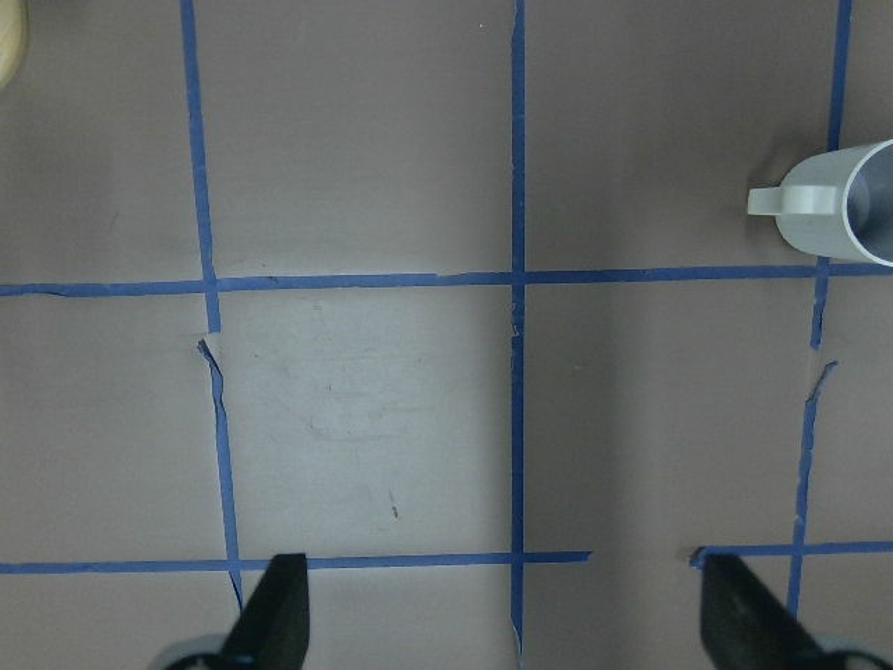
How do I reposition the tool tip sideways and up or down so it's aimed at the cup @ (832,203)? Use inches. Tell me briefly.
Approximately 9.1 inches right and 4.5 inches up.
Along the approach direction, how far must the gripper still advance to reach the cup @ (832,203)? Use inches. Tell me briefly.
Approx. 10.6 inches.
